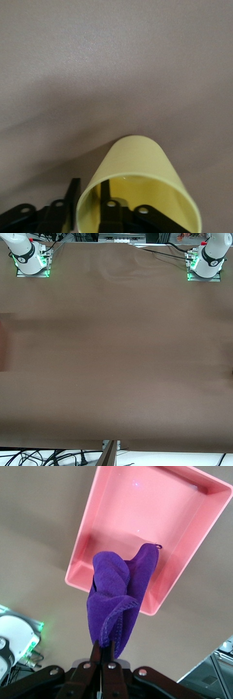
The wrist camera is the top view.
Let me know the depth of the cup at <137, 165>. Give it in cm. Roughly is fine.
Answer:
It's 12cm away.
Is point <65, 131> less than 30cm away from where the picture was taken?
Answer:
Yes.
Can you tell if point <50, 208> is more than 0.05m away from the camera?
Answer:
Yes.
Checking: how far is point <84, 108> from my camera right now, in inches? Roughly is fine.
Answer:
I'd estimate 7in.
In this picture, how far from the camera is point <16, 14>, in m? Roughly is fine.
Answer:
Somewhere near 0.16m.
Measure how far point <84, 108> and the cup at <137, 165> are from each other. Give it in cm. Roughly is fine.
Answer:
Estimated: 9cm.
